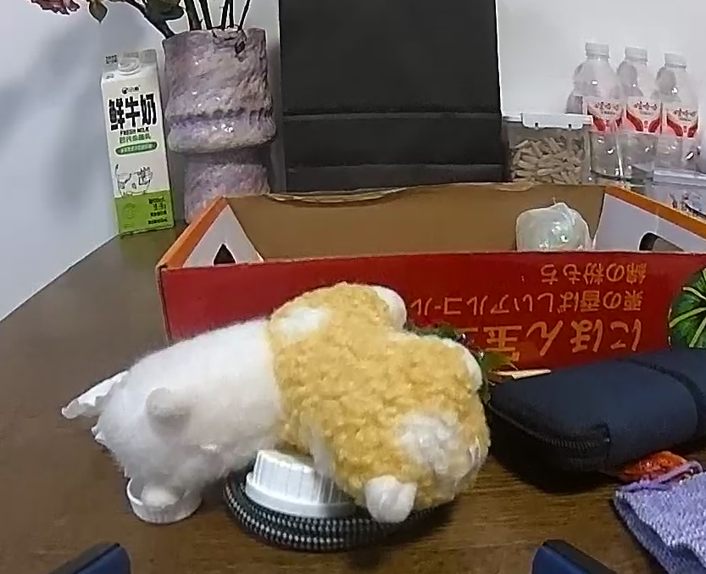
1. For this photo, is the plush toy seen at (302, 407) or the surface at (119, 130) closer to the camera?
The plush toy seen at (302, 407)
2. Report the depth value at the surface at (621, 84).
Approx. 0.790 metres
3. How much distance separates the camera from the surface at (371, 503)?
Approx. 0.168 metres
4. For the log: distance between the plush toy seen at (302, 407) and the surface at (119, 130)?
Approx. 0.645 metres
5. How far away does the surface at (52, 218) sit from the point where this was shot?
Approx. 0.874 metres
6. Depth of the surface at (230, 394) from the viewer?
Approx. 0.209 metres
7. Work out which of the surface at (382, 461) and the surface at (36, 493) is closer to the camera.
The surface at (382, 461)
8. The surface at (230, 394) from the surface at (36, 493), distance?
Approx. 0.116 metres
